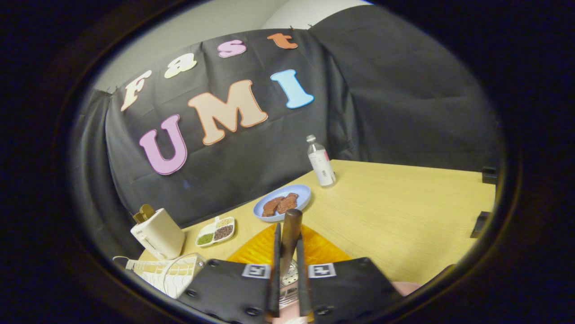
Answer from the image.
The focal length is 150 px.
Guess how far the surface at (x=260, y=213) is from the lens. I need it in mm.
About 467 mm.
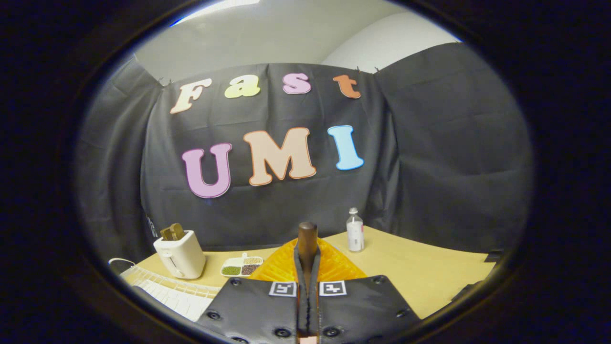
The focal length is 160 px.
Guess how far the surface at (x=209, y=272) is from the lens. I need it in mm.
About 394 mm.
